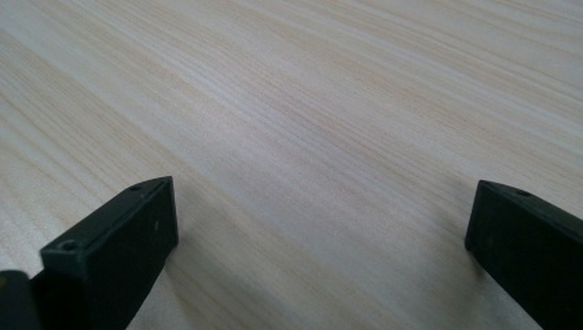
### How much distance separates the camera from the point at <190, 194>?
Approx. 10.4 cm

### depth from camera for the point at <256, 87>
Approx. 12.6 cm

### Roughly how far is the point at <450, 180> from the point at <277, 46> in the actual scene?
Approx. 9.2 cm

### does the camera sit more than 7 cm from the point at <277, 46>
Yes

